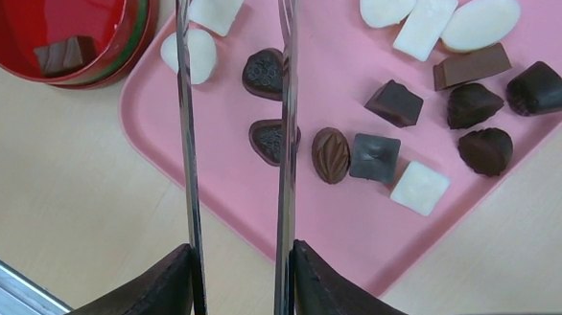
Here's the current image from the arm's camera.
After swapping the positions of the cream-white square seen at [422, 187] and the dark chocolate seen at [533, 93] in an editor, which side of the dark chocolate seen at [533, 93] is the cream-white square seen at [422, 187] on, right or left? Answer: Right.
If horizontal pixel positions are counted from the image's left edge, is the dark chocolate seen at [533, 93]'s value smaller or larger than the gripper's? Answer: Larger.
